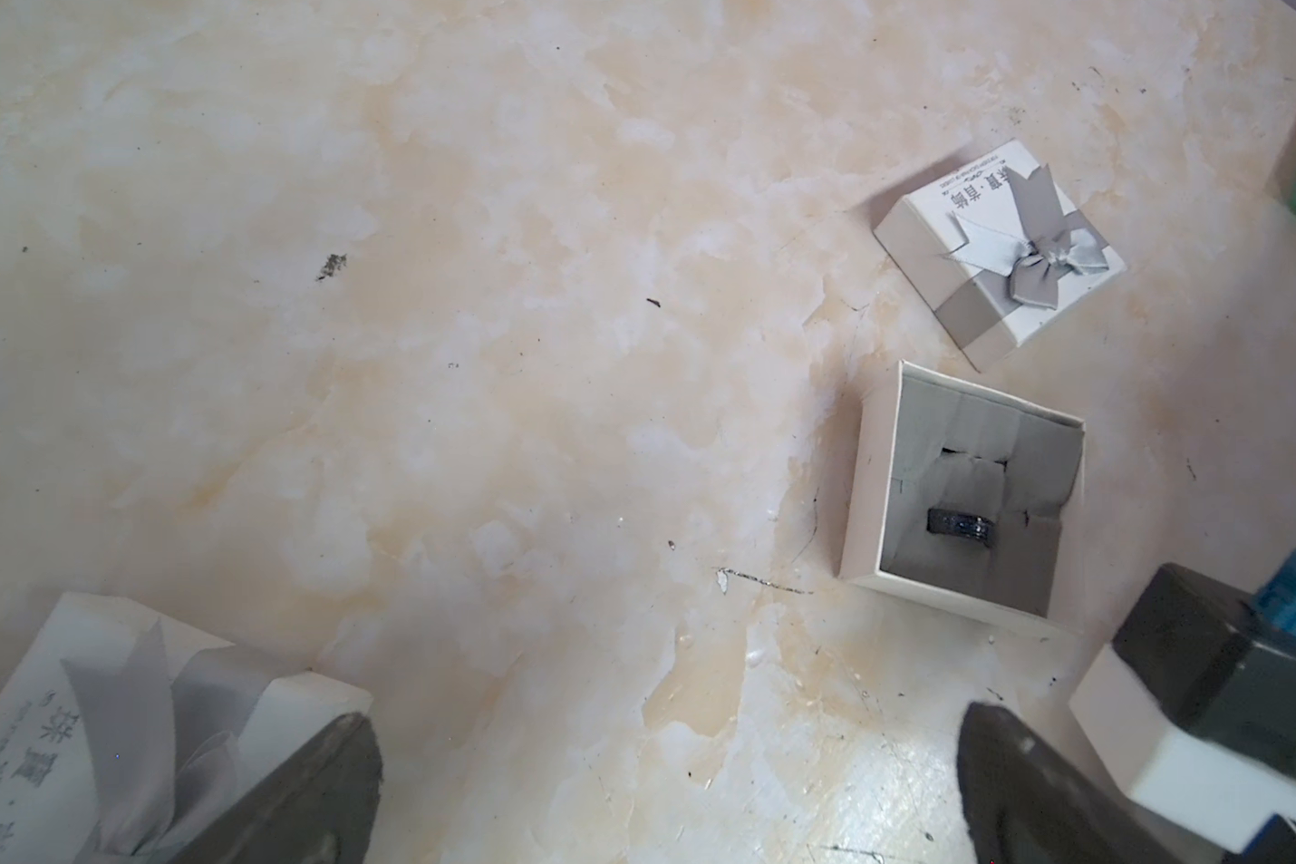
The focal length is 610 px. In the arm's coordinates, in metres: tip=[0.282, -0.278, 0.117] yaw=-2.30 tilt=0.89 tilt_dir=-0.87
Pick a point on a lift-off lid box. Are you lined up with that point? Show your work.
Lift-off lid box: at (867, 487)
Spot straight below the gripper: (609, 716)
Gap right in the image ≈ 0.091 m
Gap up in the image ≈ 0.069 m
Image right, in the arm's axes = (cos(yaw), sin(yaw)) = (cos(-2.30), sin(-2.30)) = (-0.666, -0.746)
Image up, in the arm's axes = (-sin(yaw), cos(yaw)) = (0.746, -0.666)
Move = gap right × image right + gap up × image up = 0.091 × (-0.666, -0.746) + 0.069 × (0.746, -0.666) = (-0.009, -0.114) m
Target = tip + move = (0.282, -0.278) + (-0.009, -0.114) = (0.273, -0.392) m
Distance to move = √((-0.009)² + (-0.114)²) = 0.114 m
Lined up (within 0.02 m)? 0.114 ≥ 0.02, so no
